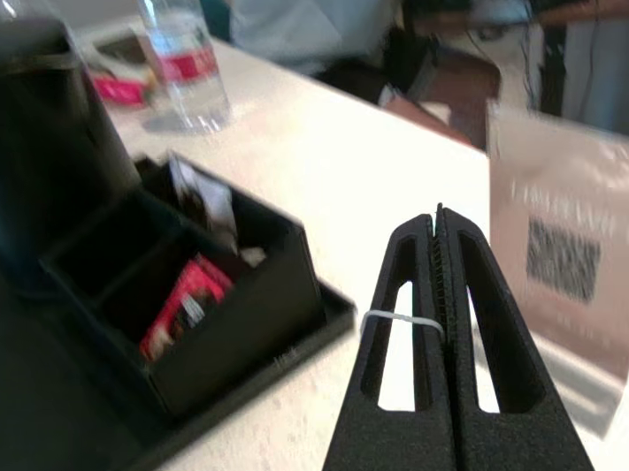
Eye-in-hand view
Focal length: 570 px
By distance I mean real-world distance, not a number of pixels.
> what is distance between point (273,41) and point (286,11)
~0.061 m
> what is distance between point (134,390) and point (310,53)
~0.892 m
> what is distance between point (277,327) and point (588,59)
~1.466 m
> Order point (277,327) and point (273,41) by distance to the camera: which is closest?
Point (277,327)
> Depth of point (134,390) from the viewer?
~0.390 m
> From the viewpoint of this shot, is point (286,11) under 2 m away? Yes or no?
Yes
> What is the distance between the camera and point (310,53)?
~1.146 m
